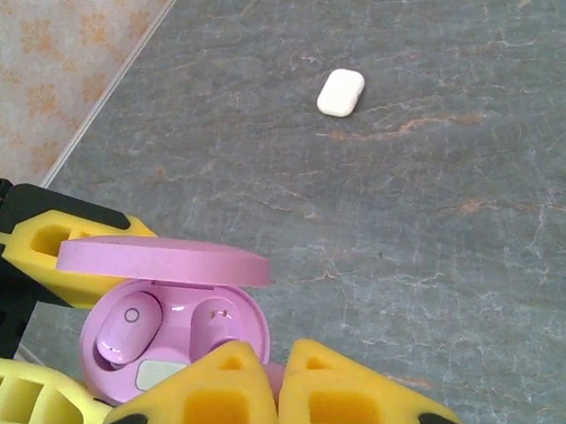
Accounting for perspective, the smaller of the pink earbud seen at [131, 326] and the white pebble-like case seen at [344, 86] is the pink earbud.
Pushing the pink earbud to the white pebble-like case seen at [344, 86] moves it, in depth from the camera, farther
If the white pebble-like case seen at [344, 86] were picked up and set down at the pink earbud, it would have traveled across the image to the left.
